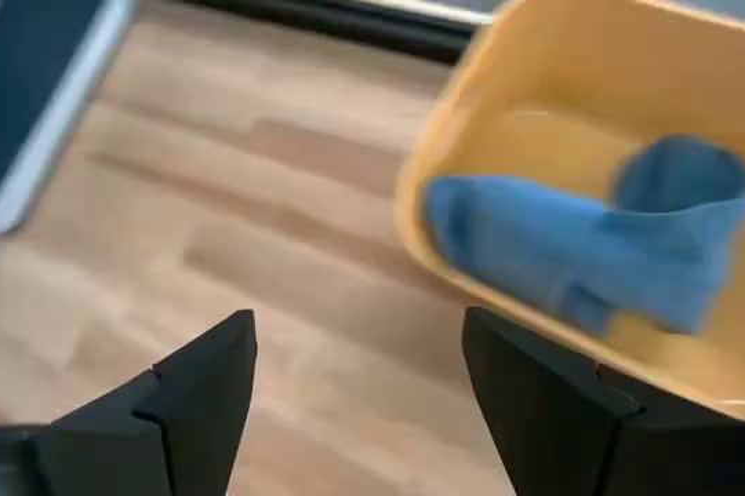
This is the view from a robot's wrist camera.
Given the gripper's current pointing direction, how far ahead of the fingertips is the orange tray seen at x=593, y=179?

6.0 inches

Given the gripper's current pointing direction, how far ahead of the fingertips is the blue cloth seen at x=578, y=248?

3.6 inches

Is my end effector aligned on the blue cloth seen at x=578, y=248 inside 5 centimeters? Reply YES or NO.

NO

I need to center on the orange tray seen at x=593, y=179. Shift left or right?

Right

